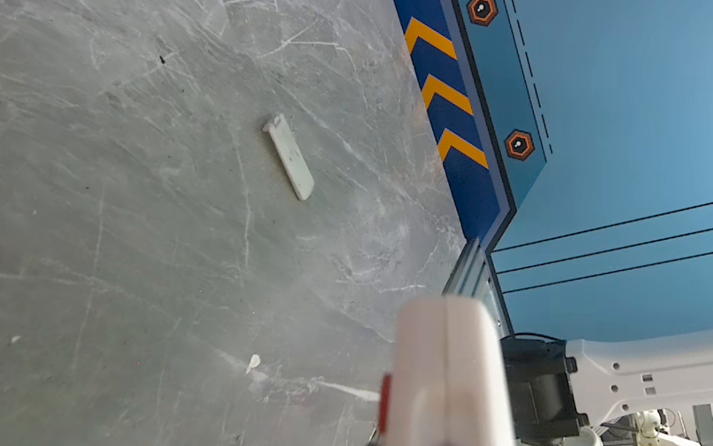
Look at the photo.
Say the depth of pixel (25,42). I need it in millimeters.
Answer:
235
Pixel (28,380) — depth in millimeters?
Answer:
214
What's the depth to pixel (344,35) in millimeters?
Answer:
504
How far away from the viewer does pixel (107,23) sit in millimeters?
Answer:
271
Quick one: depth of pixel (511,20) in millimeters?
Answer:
667
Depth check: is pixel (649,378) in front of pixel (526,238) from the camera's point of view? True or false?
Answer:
true
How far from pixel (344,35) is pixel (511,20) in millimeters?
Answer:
301
